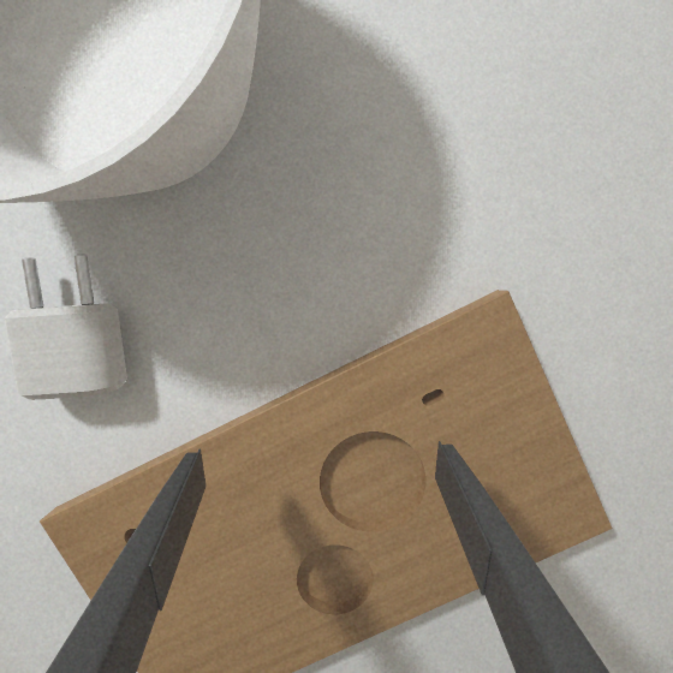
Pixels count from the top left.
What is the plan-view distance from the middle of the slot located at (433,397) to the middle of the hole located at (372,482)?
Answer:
4.2 centimeters
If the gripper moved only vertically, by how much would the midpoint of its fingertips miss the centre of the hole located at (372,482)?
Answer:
3.0 centimeters
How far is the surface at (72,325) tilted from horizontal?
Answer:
7°
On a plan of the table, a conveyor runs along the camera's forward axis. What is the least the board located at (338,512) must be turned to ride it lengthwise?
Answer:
67°
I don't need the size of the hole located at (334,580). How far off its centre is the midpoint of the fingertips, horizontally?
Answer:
6.6 centimeters
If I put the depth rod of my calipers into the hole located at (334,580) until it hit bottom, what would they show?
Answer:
0.6 centimeters
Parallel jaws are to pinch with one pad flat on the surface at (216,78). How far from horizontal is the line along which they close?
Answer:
9°
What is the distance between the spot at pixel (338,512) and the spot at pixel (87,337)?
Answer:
11.8 centimeters
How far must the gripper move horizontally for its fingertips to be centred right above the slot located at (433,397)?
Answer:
4.4 centimeters
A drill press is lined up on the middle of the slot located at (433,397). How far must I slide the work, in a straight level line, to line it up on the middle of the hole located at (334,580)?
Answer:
8.7 centimeters
